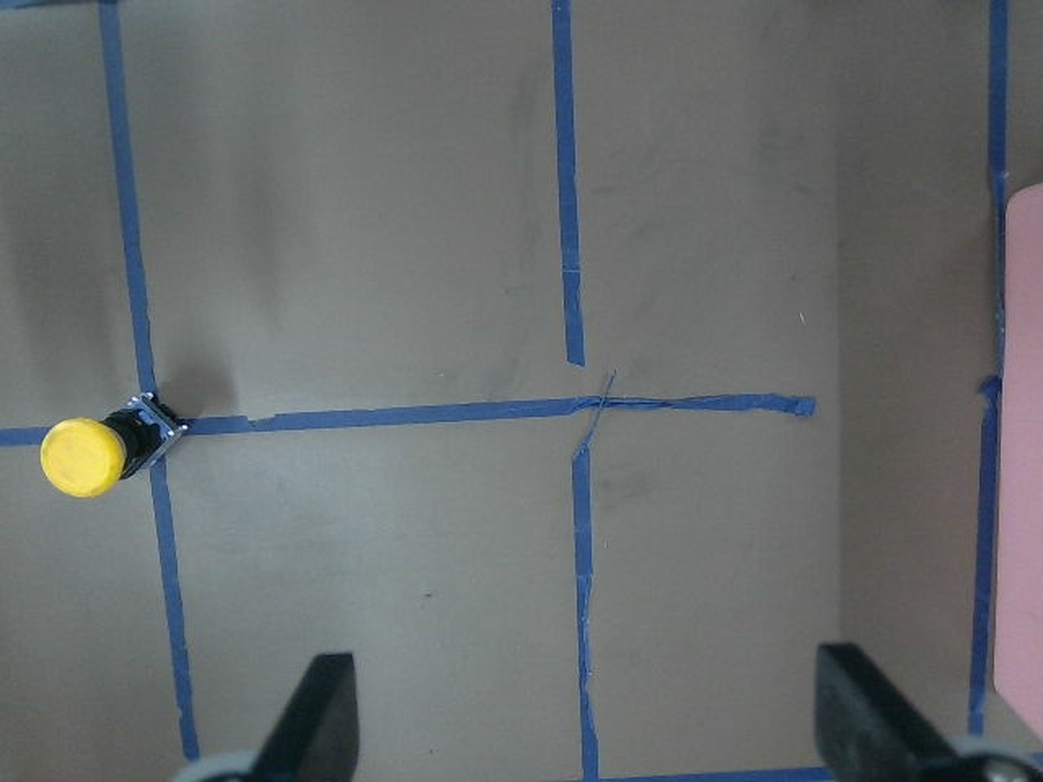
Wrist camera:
The distance between the lens and the yellow cap is 0.353 meters.
The yellow cap has a width of 0.038 meters.
